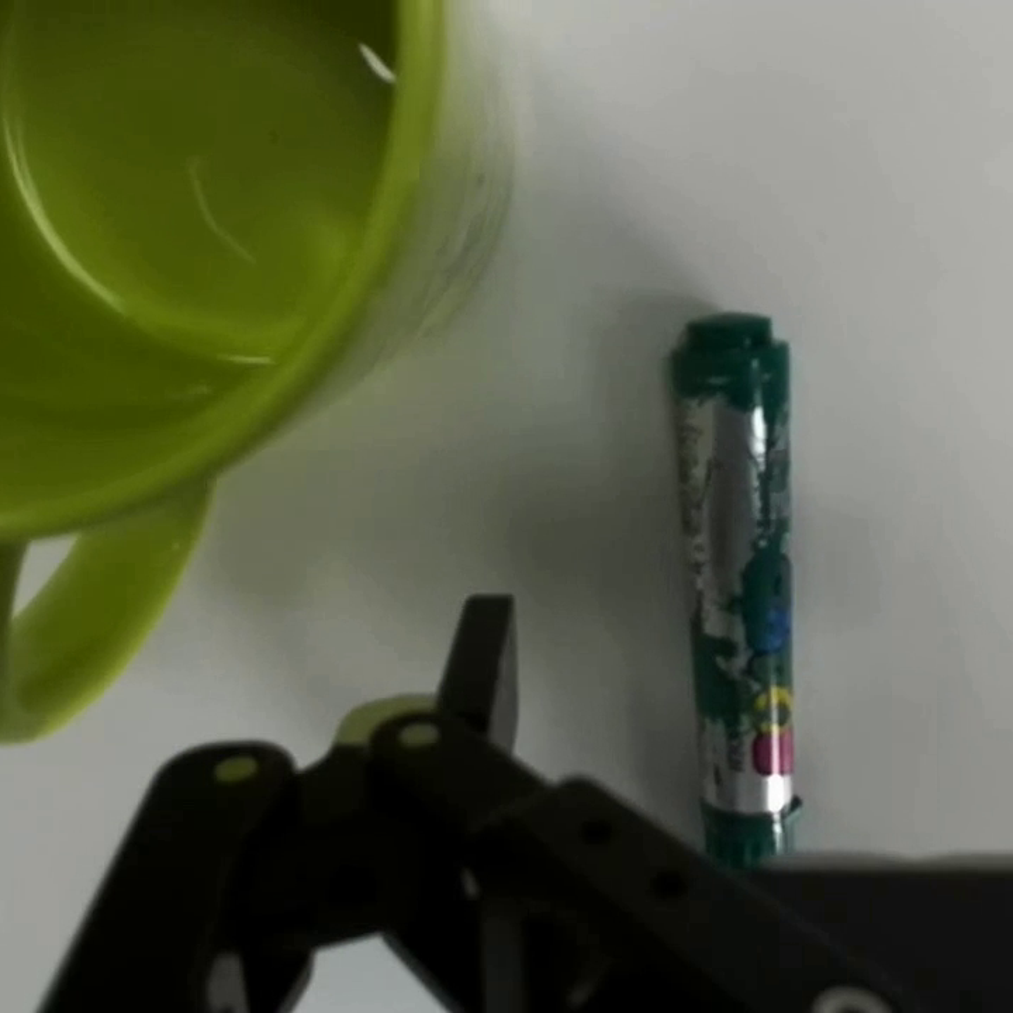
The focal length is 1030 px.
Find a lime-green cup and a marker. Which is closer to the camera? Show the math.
Lime-green cup: at (362, 304), depth: about 8.5 cm
Marker: at (737, 562), depth: about 17.3 cm
Compare the depths: 8.5 < 17.3
Answer: lime-green cup
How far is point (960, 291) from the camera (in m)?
0.18
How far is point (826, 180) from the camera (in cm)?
17.5
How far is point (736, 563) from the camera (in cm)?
17.3
